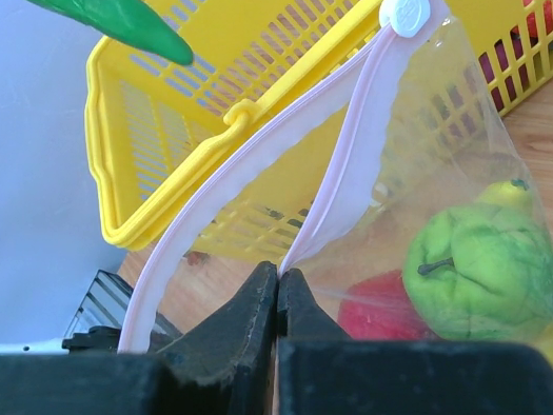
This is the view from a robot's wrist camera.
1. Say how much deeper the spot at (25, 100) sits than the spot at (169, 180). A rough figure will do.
36 centimeters.
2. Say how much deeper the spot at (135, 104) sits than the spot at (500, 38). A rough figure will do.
18 centimeters.
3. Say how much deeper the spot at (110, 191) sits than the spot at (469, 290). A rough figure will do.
20 centimeters.
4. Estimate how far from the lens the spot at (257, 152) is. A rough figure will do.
17 centimeters.
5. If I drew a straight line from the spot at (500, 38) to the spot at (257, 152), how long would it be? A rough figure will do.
28 centimeters.
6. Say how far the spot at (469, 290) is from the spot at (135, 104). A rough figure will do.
45 centimeters.
